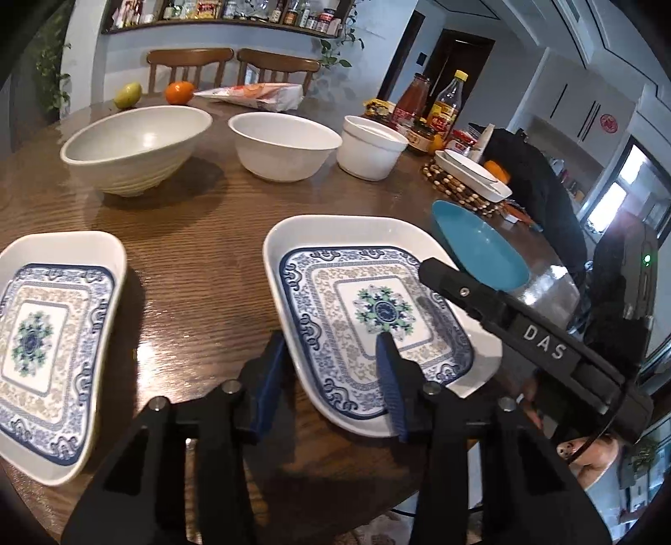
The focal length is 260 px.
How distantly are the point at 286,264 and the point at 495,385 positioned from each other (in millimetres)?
170

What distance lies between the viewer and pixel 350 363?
0.13 metres

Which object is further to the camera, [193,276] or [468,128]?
[468,128]

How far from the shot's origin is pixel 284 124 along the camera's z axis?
0.823 feet

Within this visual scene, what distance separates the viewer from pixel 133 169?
116 mm

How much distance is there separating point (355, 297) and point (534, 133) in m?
2.97

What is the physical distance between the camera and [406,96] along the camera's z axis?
50.0 centimetres

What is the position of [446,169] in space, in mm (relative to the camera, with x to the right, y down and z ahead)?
(174, -166, 359)

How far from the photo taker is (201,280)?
0.13 m

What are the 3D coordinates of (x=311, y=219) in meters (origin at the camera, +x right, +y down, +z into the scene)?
(-0.017, -0.036, 0.169)

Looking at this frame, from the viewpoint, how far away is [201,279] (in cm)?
13.4

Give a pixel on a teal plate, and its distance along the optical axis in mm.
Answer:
[478, 251], 259 mm

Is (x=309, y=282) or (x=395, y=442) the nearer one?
(x=395, y=442)

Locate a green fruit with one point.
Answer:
(127,94)

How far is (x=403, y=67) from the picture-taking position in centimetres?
241.9

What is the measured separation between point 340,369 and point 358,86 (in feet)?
5.57

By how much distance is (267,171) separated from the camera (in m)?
0.21

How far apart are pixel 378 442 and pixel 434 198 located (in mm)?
322

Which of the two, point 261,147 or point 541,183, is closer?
point 261,147

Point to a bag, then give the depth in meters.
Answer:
[256,94], 0.368 meters
